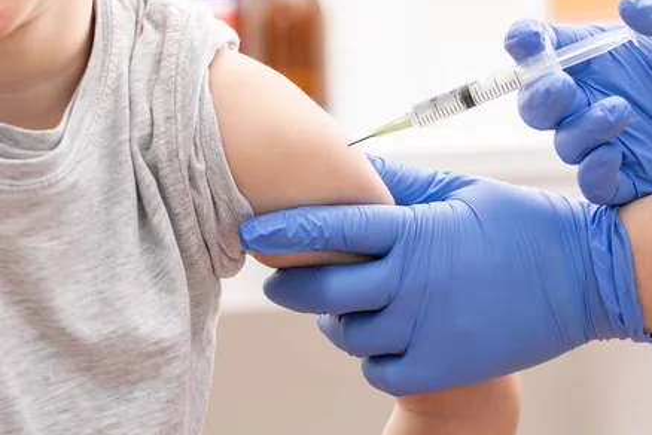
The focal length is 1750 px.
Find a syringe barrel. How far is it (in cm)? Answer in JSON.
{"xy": [466, 97], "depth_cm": 88.7}
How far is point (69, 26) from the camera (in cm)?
79.0
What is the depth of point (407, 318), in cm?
84.9
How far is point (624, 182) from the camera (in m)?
0.89
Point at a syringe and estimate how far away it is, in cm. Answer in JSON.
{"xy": [502, 81], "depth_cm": 87.2}
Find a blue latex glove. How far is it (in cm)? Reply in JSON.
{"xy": [457, 277], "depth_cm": 85.4}
